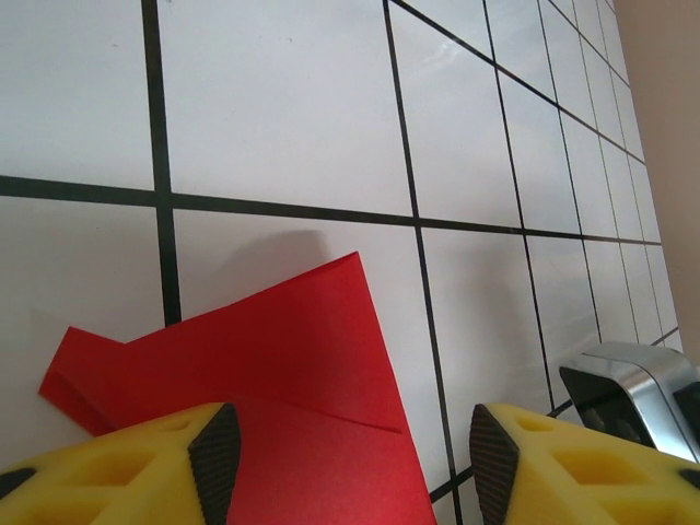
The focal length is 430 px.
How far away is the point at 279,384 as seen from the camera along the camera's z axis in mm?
112

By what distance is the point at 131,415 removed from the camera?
8.9cm

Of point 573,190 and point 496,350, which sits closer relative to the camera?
point 496,350

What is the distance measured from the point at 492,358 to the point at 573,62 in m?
0.311

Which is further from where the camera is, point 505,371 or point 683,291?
point 683,291

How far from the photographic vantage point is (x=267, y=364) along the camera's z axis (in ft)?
0.364

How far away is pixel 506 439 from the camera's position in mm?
74

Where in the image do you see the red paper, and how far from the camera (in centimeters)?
(284, 372), 11.4 centimeters

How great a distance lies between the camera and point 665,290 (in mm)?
489

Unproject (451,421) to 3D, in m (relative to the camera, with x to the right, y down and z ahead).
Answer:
(0.040, 0.060, 0.167)

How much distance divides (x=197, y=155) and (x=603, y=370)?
14.0cm

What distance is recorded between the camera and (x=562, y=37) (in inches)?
14.27

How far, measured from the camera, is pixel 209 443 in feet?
0.260

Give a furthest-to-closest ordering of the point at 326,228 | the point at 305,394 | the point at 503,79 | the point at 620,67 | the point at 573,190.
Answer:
the point at 620,67 > the point at 573,190 > the point at 503,79 > the point at 326,228 > the point at 305,394

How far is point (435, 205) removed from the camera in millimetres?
184

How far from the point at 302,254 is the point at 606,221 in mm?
334

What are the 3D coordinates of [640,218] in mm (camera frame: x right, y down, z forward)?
(314, -50, 460)

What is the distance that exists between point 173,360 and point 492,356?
14.7cm
